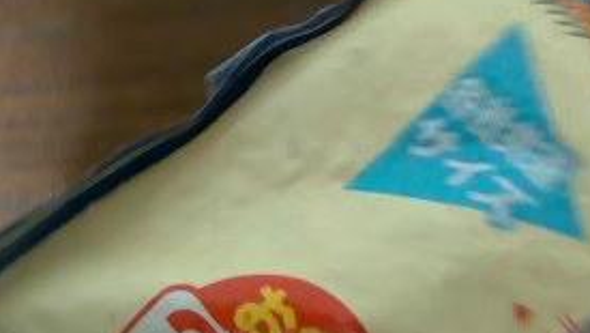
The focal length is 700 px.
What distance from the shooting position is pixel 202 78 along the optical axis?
150mm

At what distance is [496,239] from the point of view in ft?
0.298

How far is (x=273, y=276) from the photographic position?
3.64 inches

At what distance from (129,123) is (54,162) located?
17 mm

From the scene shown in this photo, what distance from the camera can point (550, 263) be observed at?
89mm

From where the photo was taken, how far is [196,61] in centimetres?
15.0

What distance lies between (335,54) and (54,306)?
5.1 centimetres

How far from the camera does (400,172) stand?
0.094 m

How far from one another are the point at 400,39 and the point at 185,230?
0.040 metres

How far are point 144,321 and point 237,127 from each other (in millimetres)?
28

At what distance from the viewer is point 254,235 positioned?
0.093 metres

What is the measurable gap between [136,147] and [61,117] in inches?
0.66

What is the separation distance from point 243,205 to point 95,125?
6.5 centimetres

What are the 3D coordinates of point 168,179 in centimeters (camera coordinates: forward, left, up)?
(9.7, 1.7, -0.2)

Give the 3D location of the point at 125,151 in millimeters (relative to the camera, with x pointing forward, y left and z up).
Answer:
(146, 35, 3)

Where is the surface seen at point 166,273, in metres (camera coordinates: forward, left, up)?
(0.094, 0.017, -0.014)

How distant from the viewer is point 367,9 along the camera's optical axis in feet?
0.331

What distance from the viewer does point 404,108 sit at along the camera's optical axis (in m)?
0.096
